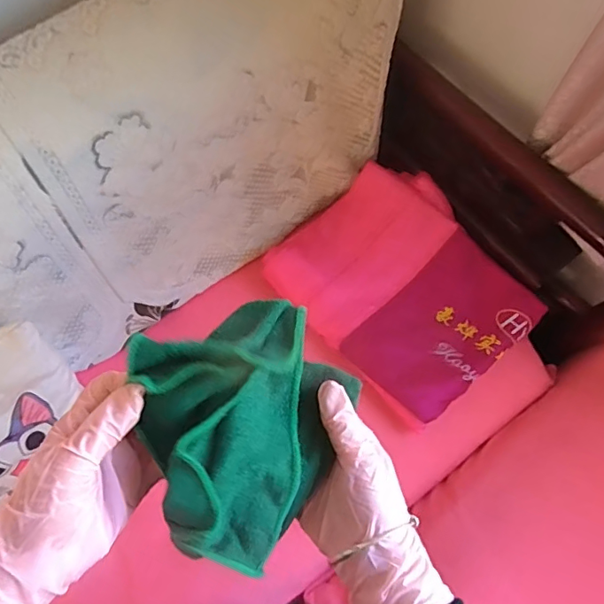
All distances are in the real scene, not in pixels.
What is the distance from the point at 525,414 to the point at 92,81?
0.881m

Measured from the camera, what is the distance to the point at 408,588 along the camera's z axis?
0.318 metres

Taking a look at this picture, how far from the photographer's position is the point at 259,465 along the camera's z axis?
0.321 meters

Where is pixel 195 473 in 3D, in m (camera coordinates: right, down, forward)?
(-0.064, 0.103, 0.294)

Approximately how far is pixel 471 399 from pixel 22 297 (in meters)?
0.760

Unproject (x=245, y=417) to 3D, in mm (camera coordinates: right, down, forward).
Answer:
(-37, 77, 327)

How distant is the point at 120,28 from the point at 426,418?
0.710 meters

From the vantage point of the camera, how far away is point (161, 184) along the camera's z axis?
69.4cm

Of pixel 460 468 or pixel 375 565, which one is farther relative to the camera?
pixel 460 468

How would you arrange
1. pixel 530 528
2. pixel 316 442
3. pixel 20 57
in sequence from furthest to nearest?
pixel 530 528 → pixel 20 57 → pixel 316 442

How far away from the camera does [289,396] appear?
35.1 cm

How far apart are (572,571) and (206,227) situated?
2.666 ft

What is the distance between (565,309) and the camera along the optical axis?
0.985 metres

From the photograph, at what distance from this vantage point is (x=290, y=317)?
34.2cm

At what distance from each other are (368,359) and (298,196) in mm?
318

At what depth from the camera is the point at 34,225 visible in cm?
60.0

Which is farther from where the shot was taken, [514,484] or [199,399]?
[514,484]

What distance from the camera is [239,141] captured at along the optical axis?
0.737m

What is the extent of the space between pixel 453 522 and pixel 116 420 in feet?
2.377

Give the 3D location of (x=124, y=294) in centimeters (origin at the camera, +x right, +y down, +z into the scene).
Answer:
(-29.0, -1.2, 80.1)

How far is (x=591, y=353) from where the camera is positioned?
0.946 metres

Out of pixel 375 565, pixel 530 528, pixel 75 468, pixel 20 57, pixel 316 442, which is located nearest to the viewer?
pixel 75 468

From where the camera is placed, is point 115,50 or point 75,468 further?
point 115,50
